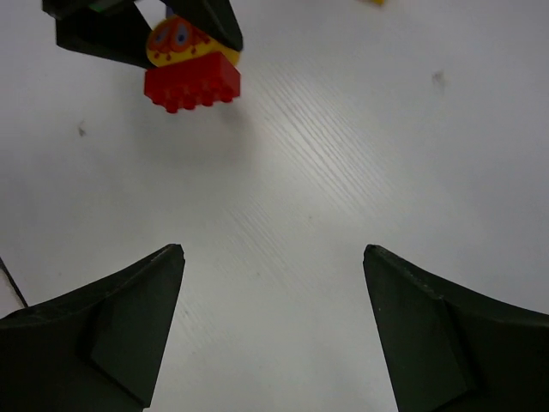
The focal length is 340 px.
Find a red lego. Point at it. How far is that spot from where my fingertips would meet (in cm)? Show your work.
Where the fingertips would meet: at (271, 252), depth ≈ 14.9 cm
Red lego: at (202, 81), depth ≈ 23.1 cm
Forward = object depth - fingertip depth = 23.1 - 14.9 = 8.2 cm
Right of the fingertips ≈ -4.7 cm
Down from the fingertips ≈ -10.6 cm
Distance = √(forward² + right² + down²) = √(8.2² + (-4.7)² + (-10.6)²) = 14.2 cm
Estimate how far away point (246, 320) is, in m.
0.29
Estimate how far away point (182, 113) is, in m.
0.34
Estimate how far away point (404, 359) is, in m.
0.10
